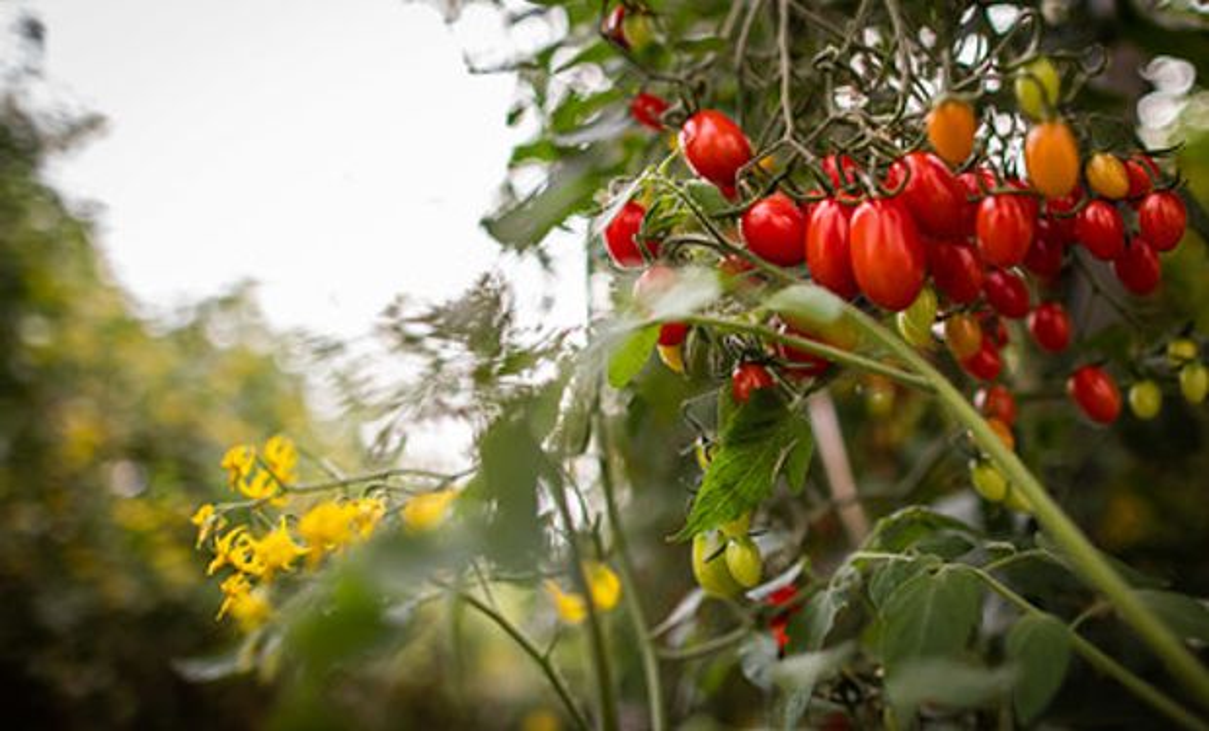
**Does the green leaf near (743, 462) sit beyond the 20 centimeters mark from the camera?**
Yes

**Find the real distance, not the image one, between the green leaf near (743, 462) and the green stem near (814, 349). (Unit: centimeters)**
6.3 centimeters

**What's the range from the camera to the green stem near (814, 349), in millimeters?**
377 millimeters

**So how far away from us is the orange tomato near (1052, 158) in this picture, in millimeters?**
383 millimeters

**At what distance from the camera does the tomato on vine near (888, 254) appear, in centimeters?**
38.7 centimeters

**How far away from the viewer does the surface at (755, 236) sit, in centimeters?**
41.3 centimeters

